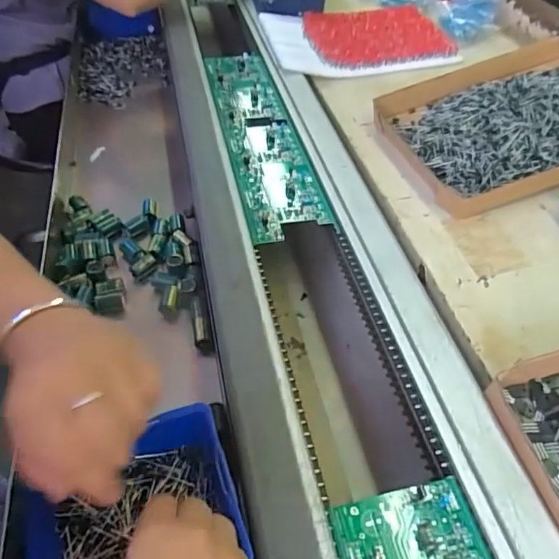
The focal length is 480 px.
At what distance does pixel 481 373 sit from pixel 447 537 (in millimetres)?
149

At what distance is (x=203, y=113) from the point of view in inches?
26.31

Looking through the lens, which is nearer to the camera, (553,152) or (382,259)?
(382,259)

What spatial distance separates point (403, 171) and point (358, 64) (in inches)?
11.50

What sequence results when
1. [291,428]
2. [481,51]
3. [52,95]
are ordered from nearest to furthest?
[291,428]
[481,51]
[52,95]

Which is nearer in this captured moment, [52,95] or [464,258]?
[464,258]

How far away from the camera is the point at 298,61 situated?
2.630ft

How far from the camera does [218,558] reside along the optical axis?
255mm

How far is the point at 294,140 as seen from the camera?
2.113ft

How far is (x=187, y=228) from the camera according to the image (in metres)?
0.561

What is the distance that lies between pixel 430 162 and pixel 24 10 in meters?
0.843

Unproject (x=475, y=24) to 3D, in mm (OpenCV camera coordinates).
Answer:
(362, -471, 851)

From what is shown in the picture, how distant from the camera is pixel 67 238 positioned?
56.0cm

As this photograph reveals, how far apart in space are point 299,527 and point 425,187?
39.9cm

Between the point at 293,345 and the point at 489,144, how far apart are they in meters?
0.344

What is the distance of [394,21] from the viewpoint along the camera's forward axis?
2.949 feet

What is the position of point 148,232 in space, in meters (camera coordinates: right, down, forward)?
(-0.157, -0.058, 0.587)

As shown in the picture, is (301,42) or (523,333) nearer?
(523,333)

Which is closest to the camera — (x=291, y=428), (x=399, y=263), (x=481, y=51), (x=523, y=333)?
(x=291, y=428)

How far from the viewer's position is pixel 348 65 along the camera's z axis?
79.0 centimetres

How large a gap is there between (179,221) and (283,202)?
12.7cm

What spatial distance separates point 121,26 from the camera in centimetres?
97.9

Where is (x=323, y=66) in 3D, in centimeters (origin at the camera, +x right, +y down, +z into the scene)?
(7.4, -35.8, 79.0)
